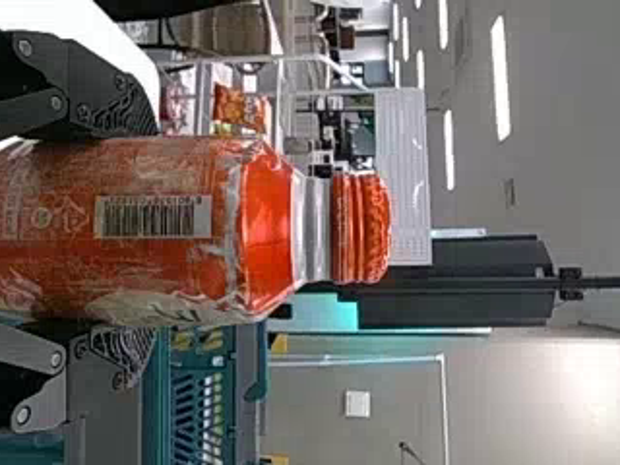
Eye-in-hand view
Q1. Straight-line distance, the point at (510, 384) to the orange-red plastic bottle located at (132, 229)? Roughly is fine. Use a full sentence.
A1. The Euclidean distance from the point at (510, 384) to the orange-red plastic bottle located at (132, 229) measures 2.38 m.

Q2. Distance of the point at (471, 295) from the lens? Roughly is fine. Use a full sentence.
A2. Seen from the camera, the point at (471, 295) lies at a depth of 1.51 m.

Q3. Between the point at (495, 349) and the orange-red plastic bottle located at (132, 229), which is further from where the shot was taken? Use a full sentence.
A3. Comparing how far the orange-red plastic bottle located at (132, 229) and the point at (495, 349) are from the camera, the farther is the point at (495, 349).

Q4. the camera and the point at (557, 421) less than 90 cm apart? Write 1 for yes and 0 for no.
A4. 0

